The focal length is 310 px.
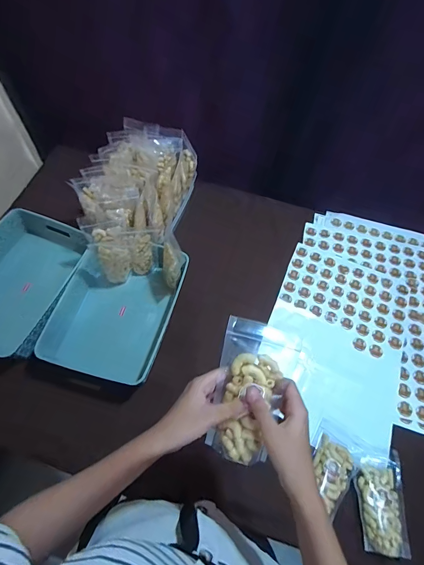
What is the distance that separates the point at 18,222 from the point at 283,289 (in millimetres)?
684

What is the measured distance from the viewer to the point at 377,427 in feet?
2.138

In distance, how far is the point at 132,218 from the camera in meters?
0.751

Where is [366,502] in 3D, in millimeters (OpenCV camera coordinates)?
(285, 405, 576)

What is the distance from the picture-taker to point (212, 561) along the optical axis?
379 mm

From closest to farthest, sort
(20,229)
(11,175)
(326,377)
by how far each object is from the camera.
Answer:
(326,377)
(20,229)
(11,175)

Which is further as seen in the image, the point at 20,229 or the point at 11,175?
the point at 11,175

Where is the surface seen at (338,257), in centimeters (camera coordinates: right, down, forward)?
(34.0, -6.6, 84.6)

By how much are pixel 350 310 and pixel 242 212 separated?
391 millimetres

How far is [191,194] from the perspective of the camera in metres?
0.897

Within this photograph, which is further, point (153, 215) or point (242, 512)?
point (153, 215)

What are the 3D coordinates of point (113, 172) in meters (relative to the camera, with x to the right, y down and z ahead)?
(-0.249, -0.278, 0.792)

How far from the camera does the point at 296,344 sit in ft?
2.409

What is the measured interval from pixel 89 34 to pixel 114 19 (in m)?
0.088

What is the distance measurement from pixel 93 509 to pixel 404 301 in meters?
0.793

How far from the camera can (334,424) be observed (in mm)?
653

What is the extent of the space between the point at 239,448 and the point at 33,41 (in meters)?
1.117

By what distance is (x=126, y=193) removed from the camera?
725 millimetres

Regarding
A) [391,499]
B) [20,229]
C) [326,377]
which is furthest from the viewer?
[20,229]

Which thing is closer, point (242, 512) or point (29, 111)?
point (242, 512)

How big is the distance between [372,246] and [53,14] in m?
1.076

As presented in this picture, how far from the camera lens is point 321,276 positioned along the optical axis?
0.818 meters

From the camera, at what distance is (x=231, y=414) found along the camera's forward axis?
1.223ft
